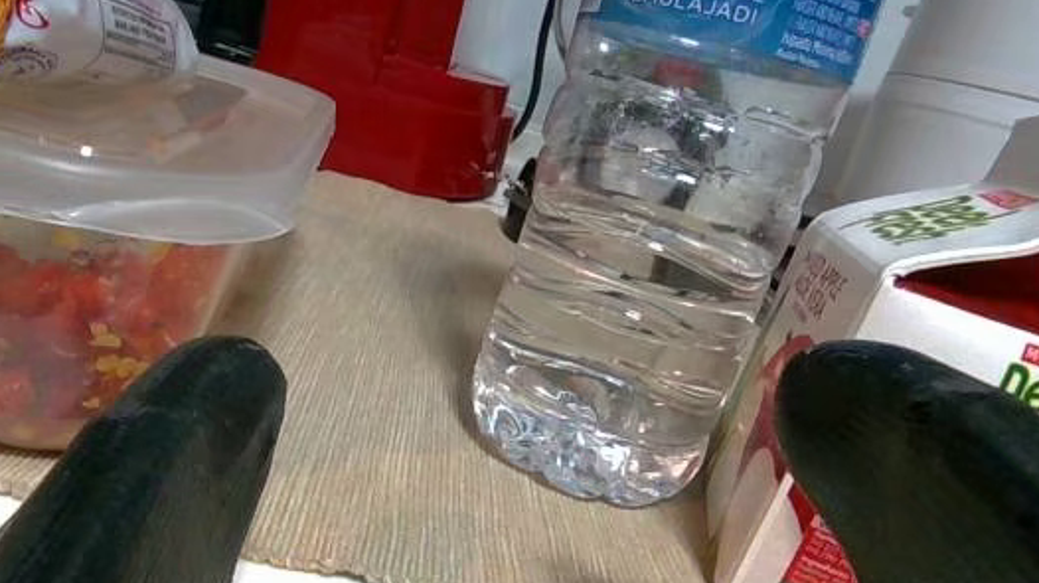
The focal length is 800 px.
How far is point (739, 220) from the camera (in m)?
0.157
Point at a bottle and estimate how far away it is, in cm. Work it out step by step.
Location: (700, 184)
Edges: (551, 106), (806, 191)
Size in the image = sqrt((806 - 551)^2 + (191 - 106)^2) = 269 px
Actual size: about 5.5 cm
Distance from the camera = focal length * actual size / size in the image = 800 * 5.5 / 269 = 16.4 cm
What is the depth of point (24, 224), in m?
0.110
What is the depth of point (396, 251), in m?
0.307
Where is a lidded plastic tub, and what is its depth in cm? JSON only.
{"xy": [30, 246], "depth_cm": 11.3}
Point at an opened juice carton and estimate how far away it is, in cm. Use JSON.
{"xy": [783, 526], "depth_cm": 14.2}
